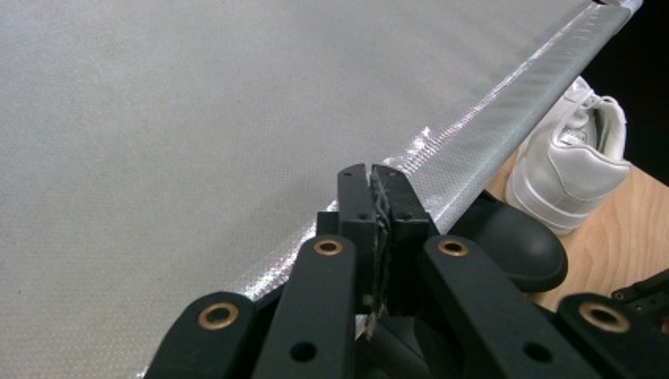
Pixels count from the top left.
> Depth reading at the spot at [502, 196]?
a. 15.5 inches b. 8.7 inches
a
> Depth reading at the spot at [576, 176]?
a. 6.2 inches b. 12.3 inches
b
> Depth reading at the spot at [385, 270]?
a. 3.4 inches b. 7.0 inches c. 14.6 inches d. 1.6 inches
a
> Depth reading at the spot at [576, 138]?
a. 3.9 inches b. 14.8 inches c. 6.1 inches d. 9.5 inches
b
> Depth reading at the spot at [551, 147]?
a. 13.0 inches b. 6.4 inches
a
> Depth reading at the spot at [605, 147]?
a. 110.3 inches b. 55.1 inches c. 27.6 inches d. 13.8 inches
d
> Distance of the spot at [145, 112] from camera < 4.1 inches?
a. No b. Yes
a
